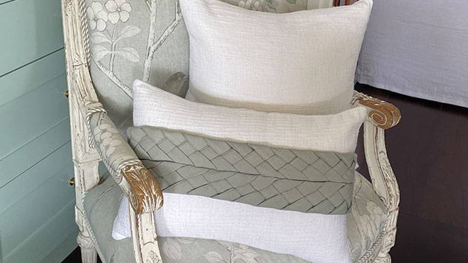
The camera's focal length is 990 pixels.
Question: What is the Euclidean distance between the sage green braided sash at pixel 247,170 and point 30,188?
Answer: Close to 2.4 feet.

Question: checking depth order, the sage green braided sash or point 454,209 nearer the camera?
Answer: The sage green braided sash is closest.

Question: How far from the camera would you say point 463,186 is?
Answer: Roughly 11.4 feet.

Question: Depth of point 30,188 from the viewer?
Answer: I'd estimate 8.5 feet.

